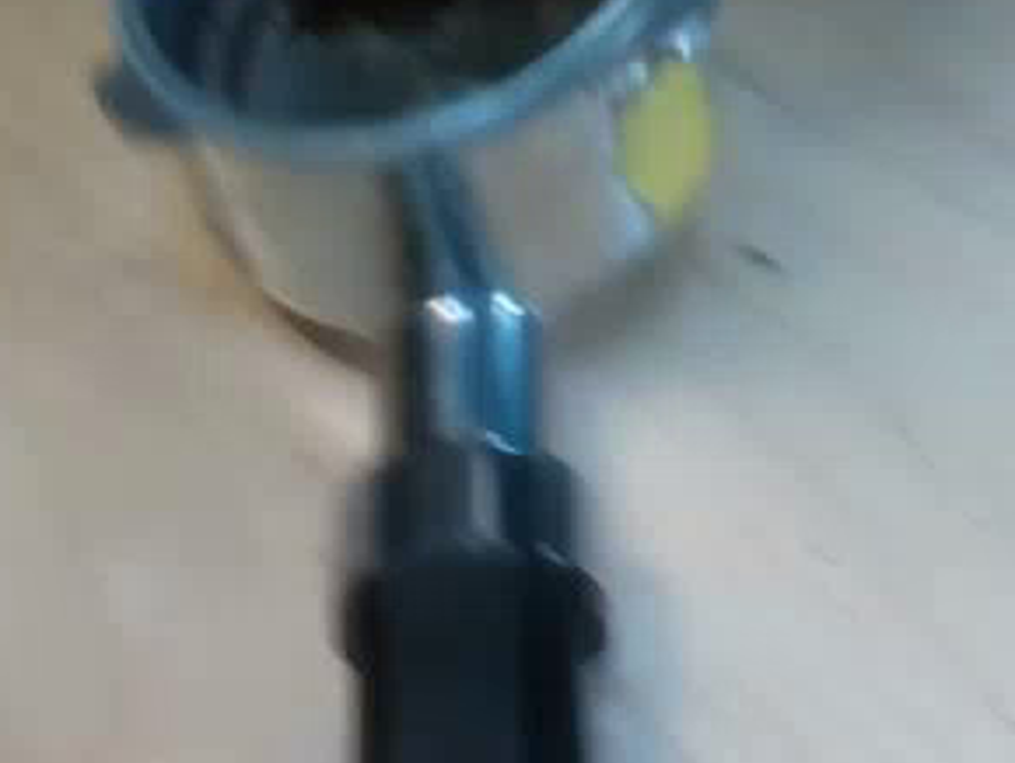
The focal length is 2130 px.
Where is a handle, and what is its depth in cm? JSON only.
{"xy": [467, 642], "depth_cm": 18.7}
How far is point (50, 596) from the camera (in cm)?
21.5
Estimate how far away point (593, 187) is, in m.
0.21
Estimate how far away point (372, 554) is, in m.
0.20
